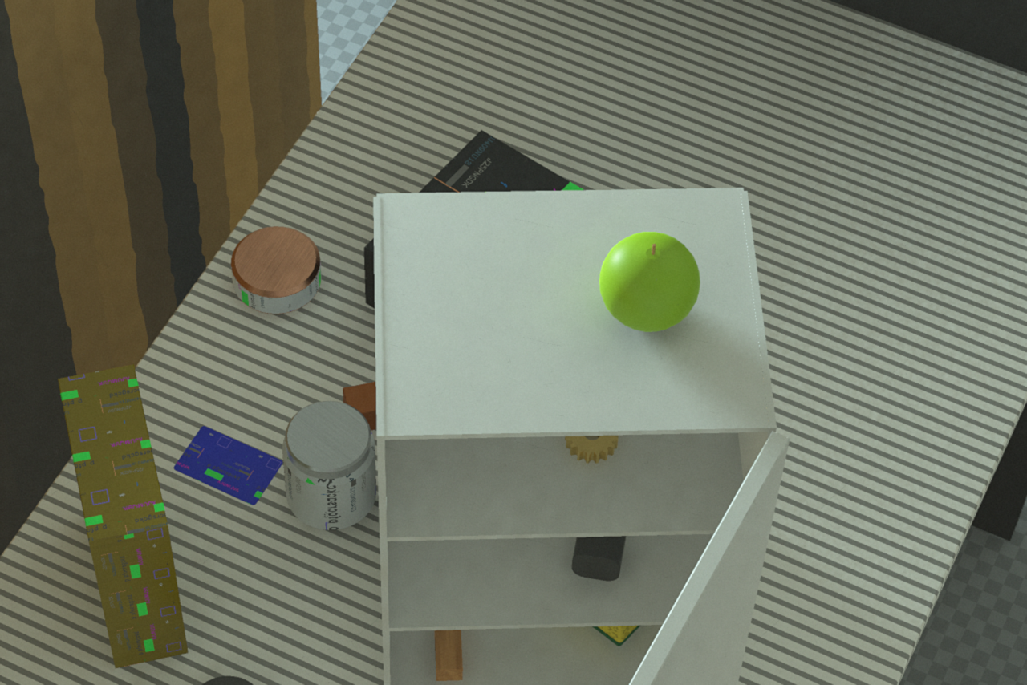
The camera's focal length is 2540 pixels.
**What is the length of the box at x=123, y=515 at its widest or tallest, whichever is longer? (in metres) A rough figure will do.**
~0.3 metres

**I'd like to know the distance between the card at x=228, y=465 and the plug at x=598, y=557. (in metres) A rough figure will do.**
~0.4 metres

**Would you say the box at x=123, y=515 is wider than 0.034 metres?**
yep

**Determine whether the can is narrower than 0.05 metres.**
nope

